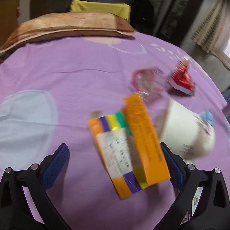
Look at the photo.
Distance from camera: which is greater, the purple cloth at (77, 74) or the orange carton at (130, 141)?
=> purple cloth
Distance from camera: which is greater, the white paper cup at (183, 130) or the red snack packet at (181, 79)?
=> red snack packet
Distance from camera: which is greater, the point at (169, 93) or the point at (116, 93)?
=> point at (169, 93)
Distance from camera: which is greater, the point at (24, 106) or the point at (49, 194)?
=> point at (24, 106)
Distance from camera: which is greater, the point at (33, 128) or the point at (155, 27)?
=> point at (155, 27)
Find the depth of the point at (105, 142). [mm] A rough figure will do. Digits only.
=> 115
